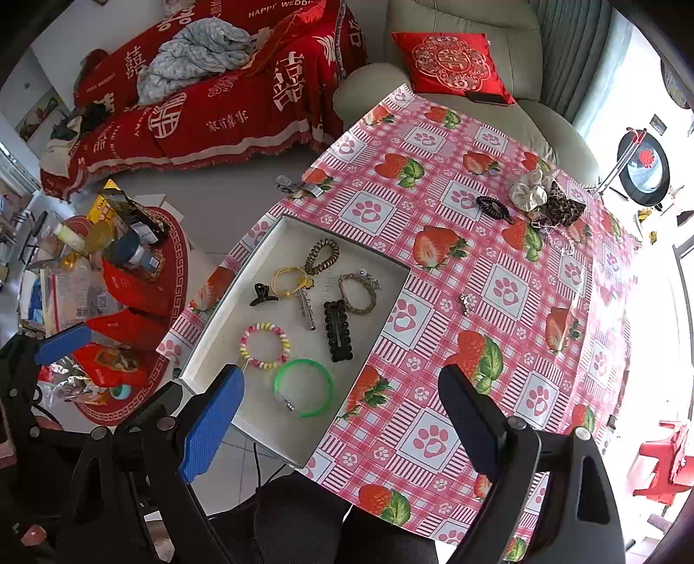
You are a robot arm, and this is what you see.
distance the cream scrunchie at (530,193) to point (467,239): 17.5 centimeters
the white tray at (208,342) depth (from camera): 35.1 centimeters
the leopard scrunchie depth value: 36.1 centimeters
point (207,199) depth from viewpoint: 114.6 centimeters
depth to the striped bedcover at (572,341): not visible
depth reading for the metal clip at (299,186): 44.9 centimeters
